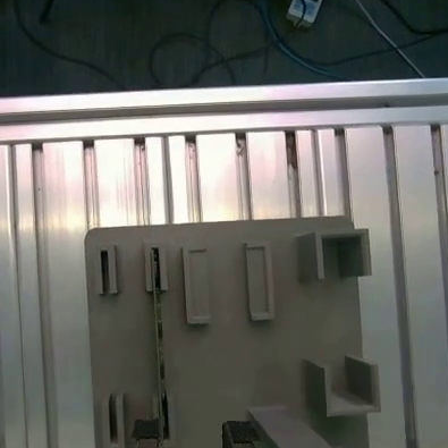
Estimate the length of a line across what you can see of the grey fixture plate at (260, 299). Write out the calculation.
Real size ~ 20.0 cm
Edge pixels: (92, 372), (360, 357)
Size in the image = sqrt((360 - 92)**2 + (372 - 357)**2) = 268 px
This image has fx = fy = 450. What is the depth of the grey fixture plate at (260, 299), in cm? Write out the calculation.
Distance = focal length * real size / size in the image = 450 * 20.0 / 268 = 33.6 cm
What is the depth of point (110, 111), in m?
0.350
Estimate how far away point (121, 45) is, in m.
1.193
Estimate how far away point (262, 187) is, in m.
0.352
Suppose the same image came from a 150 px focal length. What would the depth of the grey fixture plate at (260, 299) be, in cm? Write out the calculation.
Distance = focal length * real size / size in the image = 150 * 20.0 / 268 = 11.2 cm
